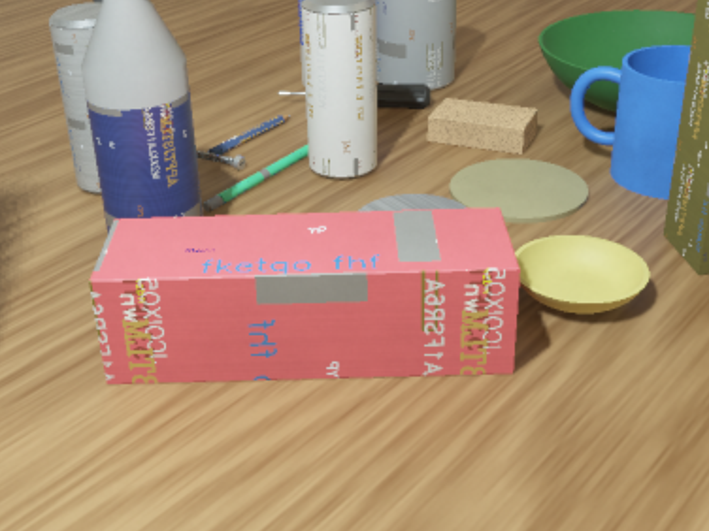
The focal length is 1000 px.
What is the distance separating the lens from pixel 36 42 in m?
1.08

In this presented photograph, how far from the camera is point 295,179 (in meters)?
0.77

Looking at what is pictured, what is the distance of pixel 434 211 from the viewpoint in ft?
1.87

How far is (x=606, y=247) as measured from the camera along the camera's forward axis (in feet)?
2.07

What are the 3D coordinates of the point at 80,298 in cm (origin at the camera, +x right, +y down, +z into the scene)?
(-17.1, 2.1, 62.3)

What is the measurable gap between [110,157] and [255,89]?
0.35 meters

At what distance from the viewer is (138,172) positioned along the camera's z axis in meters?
0.61

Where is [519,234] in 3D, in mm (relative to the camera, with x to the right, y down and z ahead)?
(111, -21, 682)

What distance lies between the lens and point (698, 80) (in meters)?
0.60

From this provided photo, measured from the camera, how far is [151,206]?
24.38 inches

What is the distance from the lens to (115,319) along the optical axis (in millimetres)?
523

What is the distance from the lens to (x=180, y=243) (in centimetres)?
54.3

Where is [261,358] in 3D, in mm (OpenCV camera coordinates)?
(-50, 50, 538)
